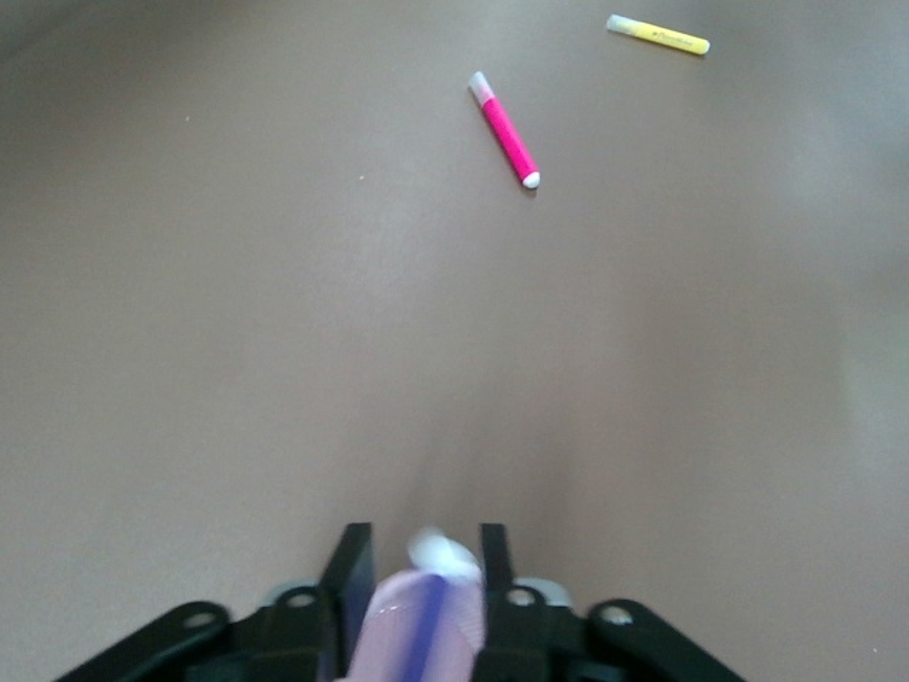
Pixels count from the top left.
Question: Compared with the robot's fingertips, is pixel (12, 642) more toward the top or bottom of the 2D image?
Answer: Pixel (12, 642) is closer to the bottom edge than the robot's fingertips.

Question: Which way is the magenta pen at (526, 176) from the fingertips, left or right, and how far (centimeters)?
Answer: Roughly 6.3 cm to the right for the magenta pen at (526, 176).

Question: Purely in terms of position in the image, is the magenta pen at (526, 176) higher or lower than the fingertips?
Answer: In the image, the magenta pen at (526, 176) appears higher than the fingertips.

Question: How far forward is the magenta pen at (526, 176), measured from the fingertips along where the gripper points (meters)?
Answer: Still 0.288 m.

